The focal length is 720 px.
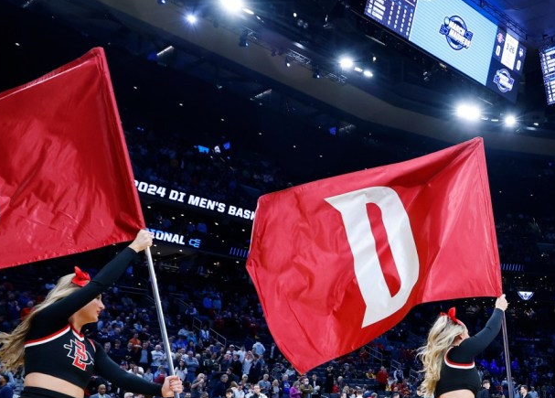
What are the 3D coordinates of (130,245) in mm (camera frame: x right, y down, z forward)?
(-767, 255, 3981)

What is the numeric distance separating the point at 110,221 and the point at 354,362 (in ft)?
78.8

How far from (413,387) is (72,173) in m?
22.1

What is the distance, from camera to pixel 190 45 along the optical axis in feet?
76.9

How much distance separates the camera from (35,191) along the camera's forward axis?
15.4 feet

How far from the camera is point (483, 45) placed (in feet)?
50.2

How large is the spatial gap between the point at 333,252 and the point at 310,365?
921 millimetres

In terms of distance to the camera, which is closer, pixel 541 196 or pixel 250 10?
pixel 250 10

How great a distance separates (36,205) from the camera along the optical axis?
4675mm

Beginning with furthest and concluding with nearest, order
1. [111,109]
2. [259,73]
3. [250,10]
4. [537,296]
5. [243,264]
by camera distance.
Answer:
[537,296], [243,264], [259,73], [250,10], [111,109]

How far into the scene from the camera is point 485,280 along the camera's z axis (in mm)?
4896

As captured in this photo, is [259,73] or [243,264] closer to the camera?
[259,73]

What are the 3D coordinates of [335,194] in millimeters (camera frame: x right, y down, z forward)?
(449, -31, 5465)

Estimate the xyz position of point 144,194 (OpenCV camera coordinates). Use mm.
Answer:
(-4245, -109, 24539)

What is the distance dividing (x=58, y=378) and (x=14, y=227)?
128 centimetres

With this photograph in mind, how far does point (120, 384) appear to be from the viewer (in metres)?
4.06

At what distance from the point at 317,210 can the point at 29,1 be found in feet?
61.0

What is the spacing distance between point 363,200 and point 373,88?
814 inches

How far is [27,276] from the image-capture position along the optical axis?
950 inches

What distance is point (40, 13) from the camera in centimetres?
2263

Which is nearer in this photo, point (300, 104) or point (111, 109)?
point (111, 109)

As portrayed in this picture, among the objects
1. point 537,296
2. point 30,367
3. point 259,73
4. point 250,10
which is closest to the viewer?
point 30,367

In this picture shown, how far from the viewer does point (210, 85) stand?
27.2 meters
